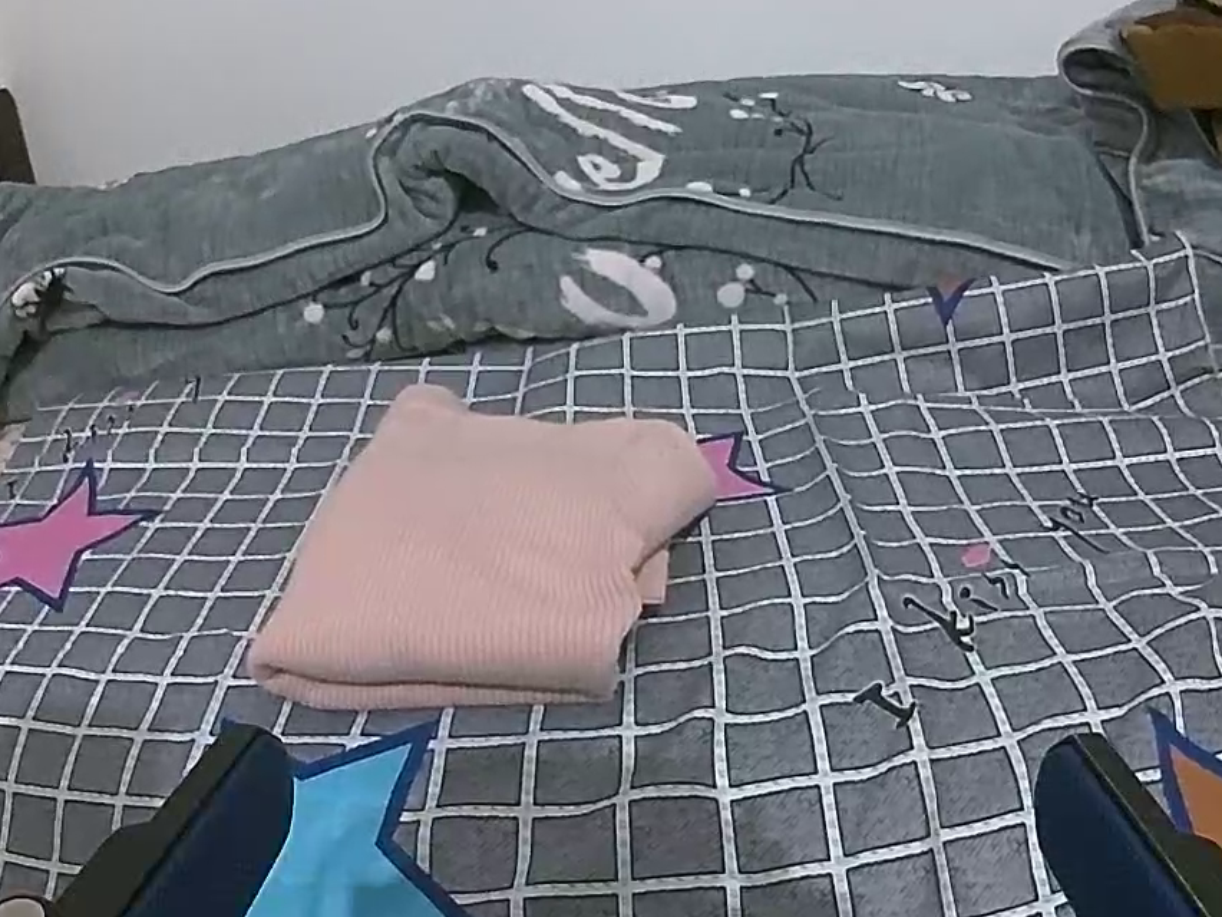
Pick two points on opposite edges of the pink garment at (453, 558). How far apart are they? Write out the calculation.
Real size ≈ 18.8 cm
Edge pixels: (302, 535), (663, 591)
Size in the image = √((663 - 302)² + (591 - 535)²) = 365 px
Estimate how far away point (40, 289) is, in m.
0.661
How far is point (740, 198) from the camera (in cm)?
70.2
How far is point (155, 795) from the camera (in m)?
0.358
